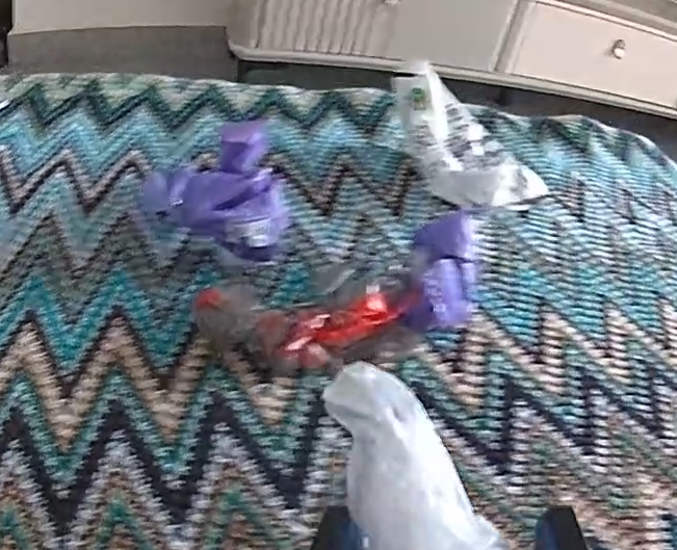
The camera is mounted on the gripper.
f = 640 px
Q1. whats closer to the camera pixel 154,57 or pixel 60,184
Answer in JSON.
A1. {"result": "pixel 60,184"}

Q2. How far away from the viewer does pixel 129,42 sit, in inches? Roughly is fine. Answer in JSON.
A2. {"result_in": 61}

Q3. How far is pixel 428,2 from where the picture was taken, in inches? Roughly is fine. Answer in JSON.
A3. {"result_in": 55}

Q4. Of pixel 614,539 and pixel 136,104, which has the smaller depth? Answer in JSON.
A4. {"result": "pixel 614,539"}

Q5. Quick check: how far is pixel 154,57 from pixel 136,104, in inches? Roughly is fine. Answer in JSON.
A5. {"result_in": 50}

